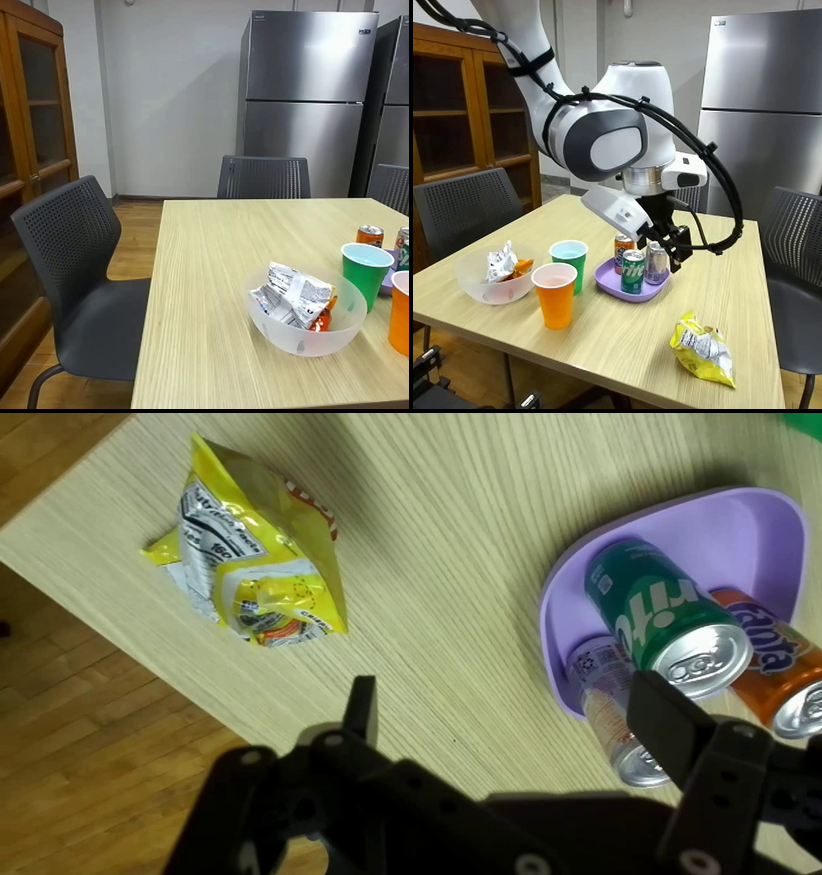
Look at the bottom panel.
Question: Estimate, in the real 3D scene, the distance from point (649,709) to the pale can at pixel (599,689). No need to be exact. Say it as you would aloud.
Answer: Twenty centimetres

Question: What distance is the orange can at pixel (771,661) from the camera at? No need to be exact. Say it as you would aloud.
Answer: Thirty centimetres

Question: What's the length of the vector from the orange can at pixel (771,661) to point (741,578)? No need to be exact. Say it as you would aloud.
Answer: Eight centimetres

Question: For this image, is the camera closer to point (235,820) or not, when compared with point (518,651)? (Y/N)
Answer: Y

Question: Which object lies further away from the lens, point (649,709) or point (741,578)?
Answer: Point (741,578)

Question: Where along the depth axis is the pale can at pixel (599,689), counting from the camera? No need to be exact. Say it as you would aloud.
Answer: Thirty-four centimetres

